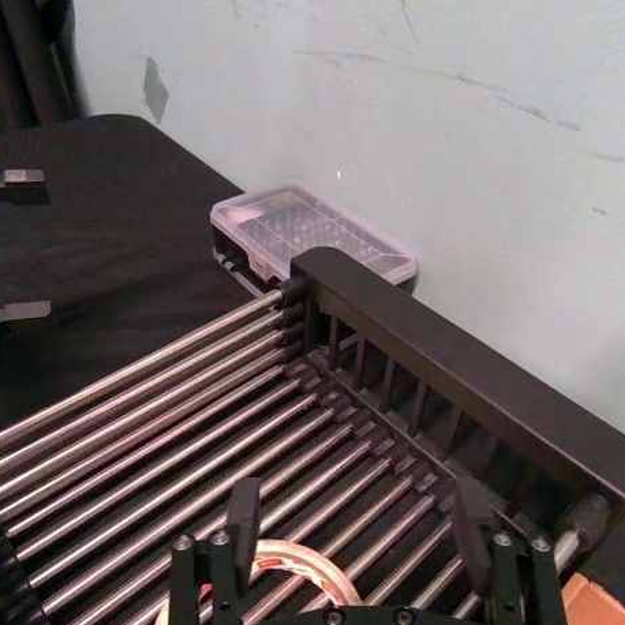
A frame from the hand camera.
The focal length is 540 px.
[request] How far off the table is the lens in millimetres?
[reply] 272
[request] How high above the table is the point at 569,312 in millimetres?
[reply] 77
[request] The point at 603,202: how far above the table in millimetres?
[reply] 146
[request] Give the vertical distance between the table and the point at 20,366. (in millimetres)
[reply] 0
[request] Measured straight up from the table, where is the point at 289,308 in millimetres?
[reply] 63
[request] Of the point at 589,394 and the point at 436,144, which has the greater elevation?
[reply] point at 436,144
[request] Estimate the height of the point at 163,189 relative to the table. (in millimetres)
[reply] 0
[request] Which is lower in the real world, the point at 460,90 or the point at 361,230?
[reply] point at 361,230
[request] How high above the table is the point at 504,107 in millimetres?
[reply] 172
